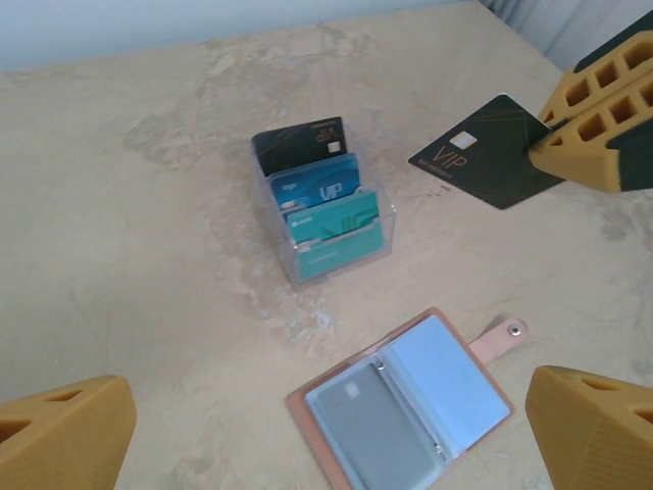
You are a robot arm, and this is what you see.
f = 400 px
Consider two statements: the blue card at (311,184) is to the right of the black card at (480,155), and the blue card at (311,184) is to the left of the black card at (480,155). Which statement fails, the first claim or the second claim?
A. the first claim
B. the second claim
A
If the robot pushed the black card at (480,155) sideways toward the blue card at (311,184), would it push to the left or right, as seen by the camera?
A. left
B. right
A
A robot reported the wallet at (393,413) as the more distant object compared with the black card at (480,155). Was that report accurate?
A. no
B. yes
B
